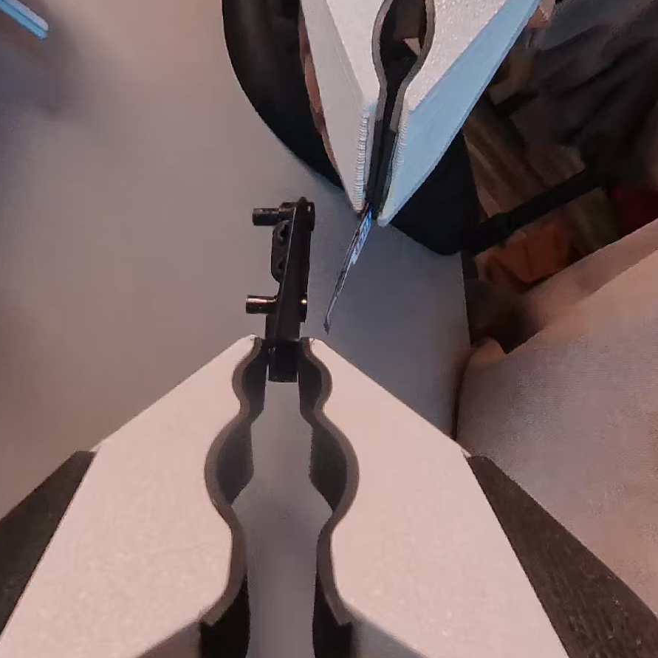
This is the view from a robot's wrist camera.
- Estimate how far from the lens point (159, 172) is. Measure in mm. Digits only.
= 195
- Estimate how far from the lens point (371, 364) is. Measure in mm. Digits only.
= 249
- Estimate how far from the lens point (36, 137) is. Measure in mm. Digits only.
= 164
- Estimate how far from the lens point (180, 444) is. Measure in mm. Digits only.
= 94
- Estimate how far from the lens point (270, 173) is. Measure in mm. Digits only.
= 246
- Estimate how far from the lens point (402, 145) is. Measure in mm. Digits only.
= 144
